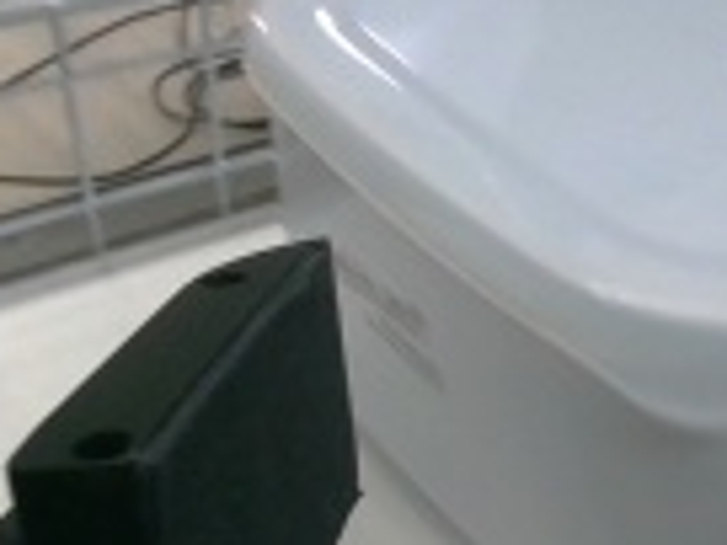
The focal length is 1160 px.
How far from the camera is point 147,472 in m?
0.076

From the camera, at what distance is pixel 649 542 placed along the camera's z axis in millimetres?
146

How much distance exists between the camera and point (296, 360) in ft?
0.331

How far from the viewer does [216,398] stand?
85 millimetres

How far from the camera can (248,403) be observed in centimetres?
9.1

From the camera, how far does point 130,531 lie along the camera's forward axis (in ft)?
0.250

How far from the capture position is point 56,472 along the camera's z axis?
7.7 cm

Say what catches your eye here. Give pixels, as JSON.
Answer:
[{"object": "container", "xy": [718, 216]}]

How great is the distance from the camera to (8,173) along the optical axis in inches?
74.22
